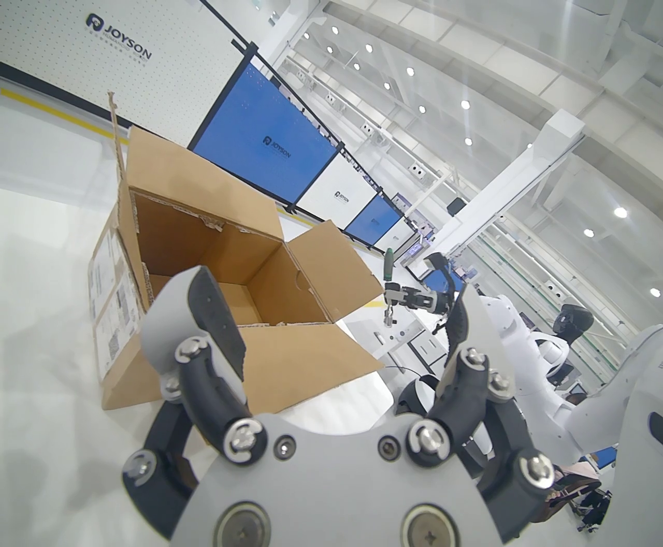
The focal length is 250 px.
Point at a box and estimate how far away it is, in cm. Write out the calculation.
Position in the image: (180, 213)
Endpoints: (89, 267), (373, 276)
Span in pixels = √((373 - 89)² + (276 - 267)²) = 284 px
True span ≈ 46.9 cm
Depth = focal length × true span / span in pixels = 250 × 46.9 / 284 = 41.3 cm
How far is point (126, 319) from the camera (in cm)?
25.3
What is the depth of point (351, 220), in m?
4.534
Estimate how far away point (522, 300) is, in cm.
656.5
